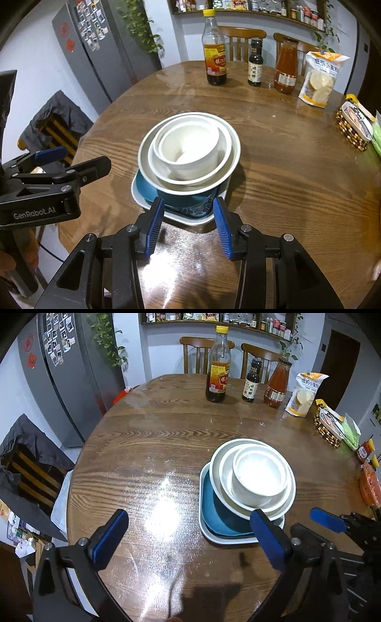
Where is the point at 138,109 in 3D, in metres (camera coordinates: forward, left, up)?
(0.401, 0.151, 0.159)

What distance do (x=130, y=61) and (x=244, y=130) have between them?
1.196m

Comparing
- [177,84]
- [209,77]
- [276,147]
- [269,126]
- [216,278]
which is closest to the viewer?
[216,278]

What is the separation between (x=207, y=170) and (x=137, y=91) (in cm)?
47.0

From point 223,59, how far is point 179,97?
0.580 feet

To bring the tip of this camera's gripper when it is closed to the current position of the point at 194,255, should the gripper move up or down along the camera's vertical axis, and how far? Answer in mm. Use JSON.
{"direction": "down", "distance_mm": 96}

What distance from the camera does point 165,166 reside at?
180 millimetres

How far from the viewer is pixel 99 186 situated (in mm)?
270

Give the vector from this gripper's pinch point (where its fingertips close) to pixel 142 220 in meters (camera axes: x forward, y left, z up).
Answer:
(-0.040, 0.032, -0.002)

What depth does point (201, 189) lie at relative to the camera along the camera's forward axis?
0.160 meters

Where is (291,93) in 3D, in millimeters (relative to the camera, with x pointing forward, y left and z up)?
(350, -329, 222)

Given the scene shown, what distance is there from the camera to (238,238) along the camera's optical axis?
0.240 ft

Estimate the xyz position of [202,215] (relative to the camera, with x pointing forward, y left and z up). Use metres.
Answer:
(0.199, -0.019, -0.075)

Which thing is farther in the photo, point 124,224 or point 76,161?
point 76,161

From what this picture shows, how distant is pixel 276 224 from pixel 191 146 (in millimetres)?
180

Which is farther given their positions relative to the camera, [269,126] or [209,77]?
[209,77]

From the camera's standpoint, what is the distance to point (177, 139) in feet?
0.695

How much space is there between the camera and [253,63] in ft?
1.071

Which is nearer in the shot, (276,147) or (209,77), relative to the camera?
(276,147)

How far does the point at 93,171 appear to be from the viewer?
0.102 meters

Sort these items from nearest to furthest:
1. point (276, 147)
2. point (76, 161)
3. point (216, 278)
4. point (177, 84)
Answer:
point (216, 278) → point (276, 147) → point (76, 161) → point (177, 84)

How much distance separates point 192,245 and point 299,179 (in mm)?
217

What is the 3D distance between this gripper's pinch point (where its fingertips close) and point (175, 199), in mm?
74

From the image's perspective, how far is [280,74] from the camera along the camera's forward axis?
311mm

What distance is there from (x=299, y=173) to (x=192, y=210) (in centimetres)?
20.9

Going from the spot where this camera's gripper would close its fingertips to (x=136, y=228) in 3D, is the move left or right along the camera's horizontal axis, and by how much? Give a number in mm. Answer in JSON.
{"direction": "left", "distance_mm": 32}

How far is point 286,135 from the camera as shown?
268 millimetres
